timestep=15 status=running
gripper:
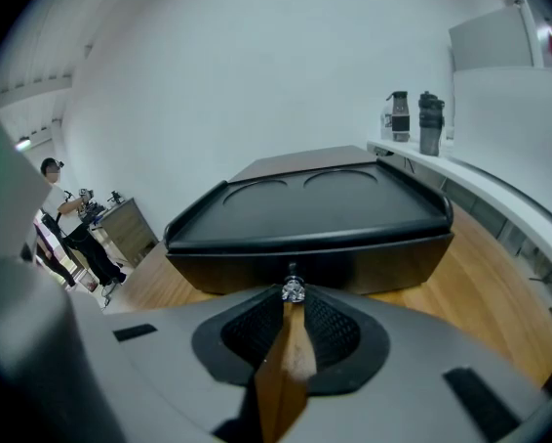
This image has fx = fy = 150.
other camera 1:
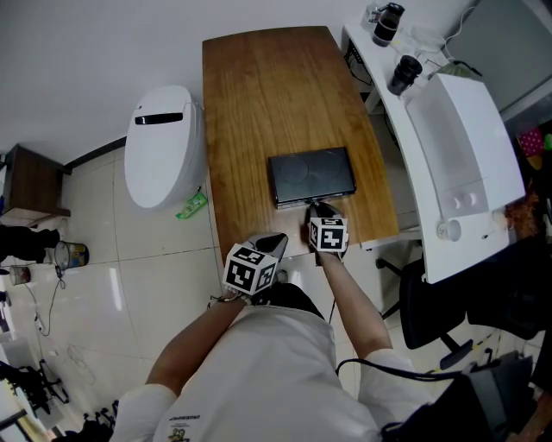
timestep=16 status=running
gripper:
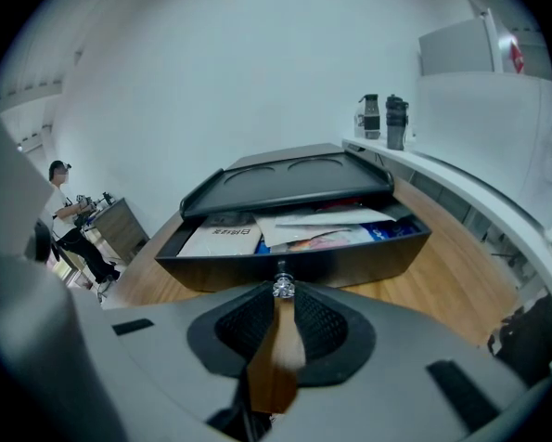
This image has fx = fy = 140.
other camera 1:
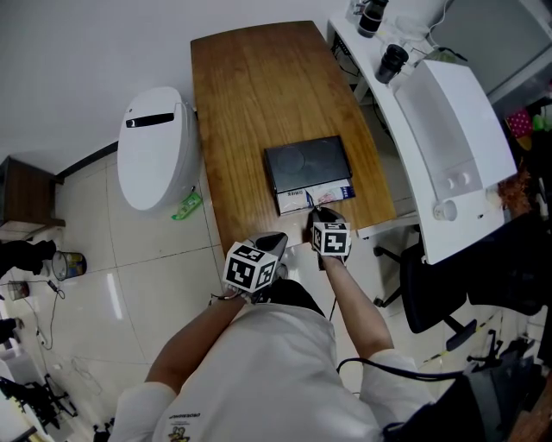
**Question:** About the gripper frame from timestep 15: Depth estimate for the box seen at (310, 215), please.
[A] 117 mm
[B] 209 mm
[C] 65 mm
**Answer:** [A] 117 mm

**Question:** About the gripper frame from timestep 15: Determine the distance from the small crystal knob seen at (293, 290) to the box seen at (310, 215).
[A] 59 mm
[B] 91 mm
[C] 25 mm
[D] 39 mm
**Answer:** [A] 59 mm

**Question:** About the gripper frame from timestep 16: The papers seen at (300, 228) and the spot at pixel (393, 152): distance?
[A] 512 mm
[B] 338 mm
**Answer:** [A] 512 mm

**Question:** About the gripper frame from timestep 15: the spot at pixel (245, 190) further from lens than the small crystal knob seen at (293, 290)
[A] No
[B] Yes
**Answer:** [B] Yes

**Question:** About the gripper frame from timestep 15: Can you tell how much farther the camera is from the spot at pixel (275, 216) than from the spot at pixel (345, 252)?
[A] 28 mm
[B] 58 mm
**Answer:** [A] 28 mm

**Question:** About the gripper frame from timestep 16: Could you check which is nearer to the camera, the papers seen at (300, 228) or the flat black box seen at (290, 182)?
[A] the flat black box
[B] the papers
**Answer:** [B] the papers

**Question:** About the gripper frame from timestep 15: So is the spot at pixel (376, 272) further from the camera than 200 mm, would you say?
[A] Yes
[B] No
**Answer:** [B] No

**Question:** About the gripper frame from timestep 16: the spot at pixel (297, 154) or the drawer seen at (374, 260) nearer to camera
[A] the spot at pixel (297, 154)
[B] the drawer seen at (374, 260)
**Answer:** [B] the drawer seen at (374, 260)

